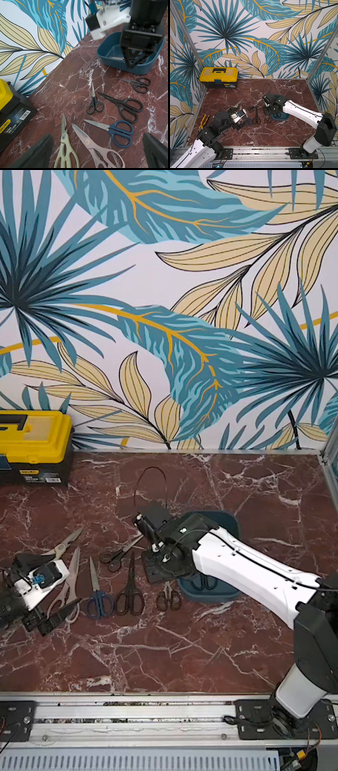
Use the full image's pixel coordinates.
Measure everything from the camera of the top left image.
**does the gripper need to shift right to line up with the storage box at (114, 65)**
Yes.

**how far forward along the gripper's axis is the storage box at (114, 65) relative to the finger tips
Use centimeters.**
Approximately 32.1 cm.

